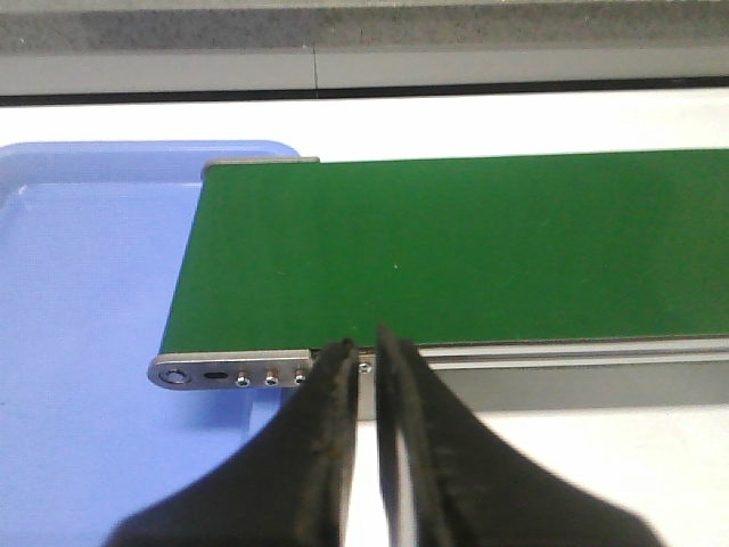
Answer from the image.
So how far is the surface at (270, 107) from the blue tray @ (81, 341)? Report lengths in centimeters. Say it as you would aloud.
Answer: Twenty-eight centimetres
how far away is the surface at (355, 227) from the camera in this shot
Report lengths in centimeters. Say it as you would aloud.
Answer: Thirty-four centimetres
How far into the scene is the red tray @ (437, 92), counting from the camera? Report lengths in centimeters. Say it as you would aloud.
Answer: Red tray not visible
